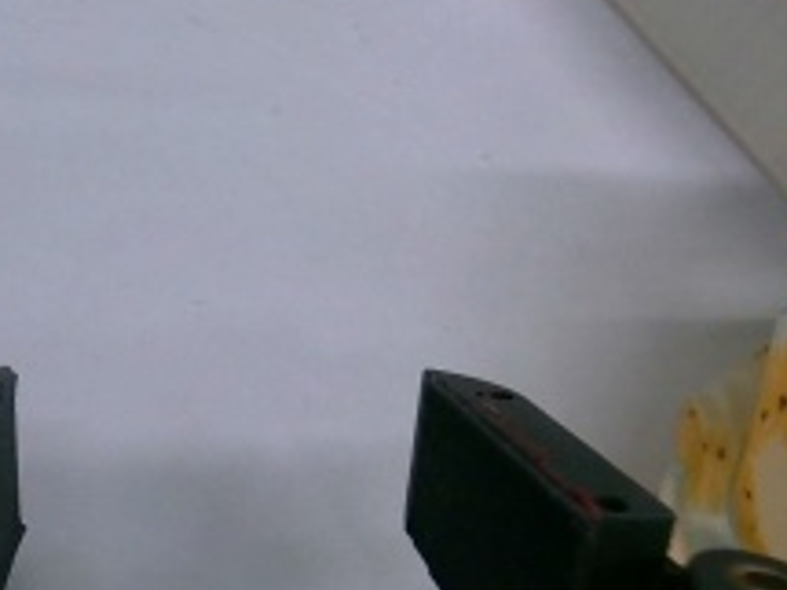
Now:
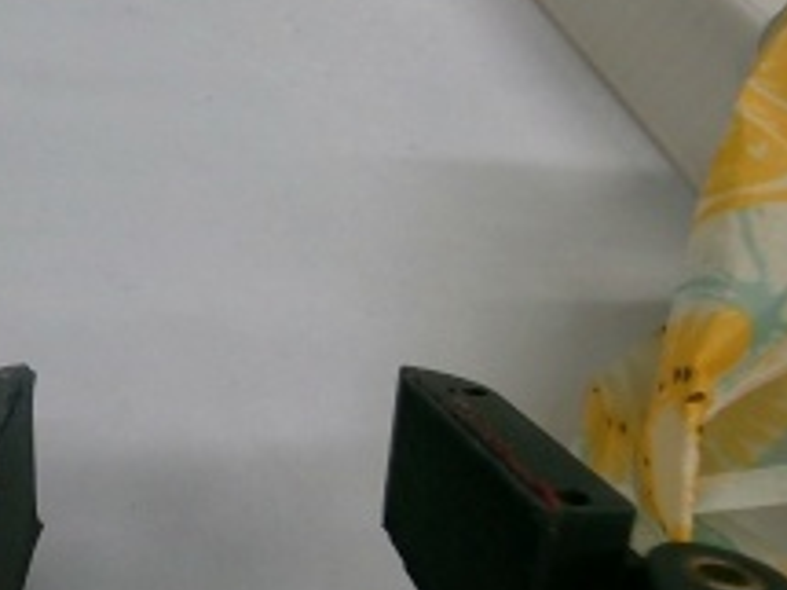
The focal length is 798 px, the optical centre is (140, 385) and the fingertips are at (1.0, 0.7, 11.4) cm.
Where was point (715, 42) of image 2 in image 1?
out of view
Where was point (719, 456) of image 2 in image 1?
out of view
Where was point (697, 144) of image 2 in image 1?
out of view
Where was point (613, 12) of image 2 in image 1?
[699, 18]
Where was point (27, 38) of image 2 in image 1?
[89, 49]
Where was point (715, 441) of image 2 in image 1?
out of view
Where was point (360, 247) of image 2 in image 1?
[430, 260]
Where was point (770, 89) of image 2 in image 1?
out of view
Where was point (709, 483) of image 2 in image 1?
out of view
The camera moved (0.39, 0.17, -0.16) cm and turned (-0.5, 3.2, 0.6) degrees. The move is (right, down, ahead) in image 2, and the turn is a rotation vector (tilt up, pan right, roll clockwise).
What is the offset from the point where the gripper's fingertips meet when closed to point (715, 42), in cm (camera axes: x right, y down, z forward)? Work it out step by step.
In image 1: out of view, so can't triangulate
Depth ≈ 19.8 cm
Right of the camera ≈ 14.5 cm
Down from the camera ≈ -8.6 cm
Offset = (right, down, depth) - fingertips = (14.5, -8.6, 19.8) - (1.0, 0.7, 11.4) = (13.5, -9.3, 8.4) cm
Would the fingertips close on that exact spot? no
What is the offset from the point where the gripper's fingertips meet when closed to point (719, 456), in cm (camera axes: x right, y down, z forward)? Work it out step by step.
In image 1: out of view, so can't triangulate
Depth ≈ 11.9 cm
Right of the camera = (x - centre x) * depth / focal length = (719 - 140) * 11.9 / 798 = 8.6 cm
Down from the camera = (y - centre y) * depth / focal length = (456 - 385) * 11.9 / 798 = 1.1 cm
Offset = (right, down, depth) - fingertips = (8.6, 1.1, 11.9) - (1.0, 0.7, 11.4) = (7.6, 0.4, 0.5) cm
Would the fingertips close on that exact spot? no
